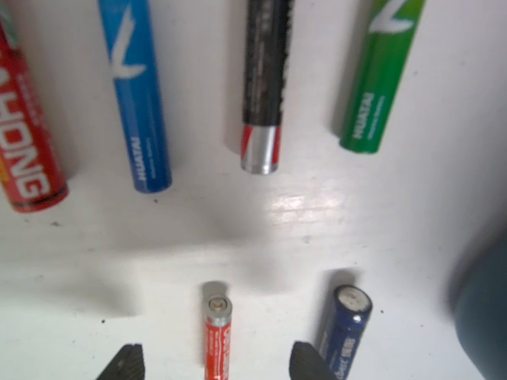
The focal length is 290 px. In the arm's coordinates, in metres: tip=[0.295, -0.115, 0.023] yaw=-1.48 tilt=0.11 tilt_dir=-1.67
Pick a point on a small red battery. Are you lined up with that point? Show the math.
Small red battery: pixel (217, 331)
Spot straight below the gripper: (218, 332)
Gap right in the picture ≈ -0.001 m
Gap up in the picture ≈ 0.000 m
Picture right, in the arm's axes = (cos(yaw), sin(yaw)) = (cos(-1.48), sin(-1.48)) = (0.091, -0.996)
Picture up, in the arm's axes = (-sin(yaw), cos(yaw)) = (0.996, 0.091)
Move = gap right · picture right + gap up · picture up = -0.001 · (0.091, -0.996) + 0.000 · (0.996, 0.091) = (0.000, 0.001) m
Target = tip + move = (0.295, -0.115) + (0.000, 0.001) = (0.295, -0.114) m
Distance to move = √(0.000² + 0.001²) = 0.001 m
Lined up (within 0.02 m)? 0.001 < 0.02, so yes
